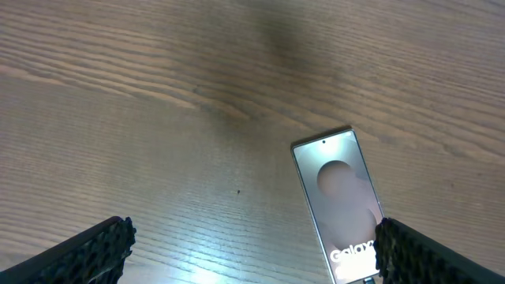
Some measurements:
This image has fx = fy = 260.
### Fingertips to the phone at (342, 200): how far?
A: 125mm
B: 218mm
B

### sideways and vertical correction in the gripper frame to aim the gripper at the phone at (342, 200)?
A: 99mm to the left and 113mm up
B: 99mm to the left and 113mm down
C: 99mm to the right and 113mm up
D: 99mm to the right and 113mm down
D

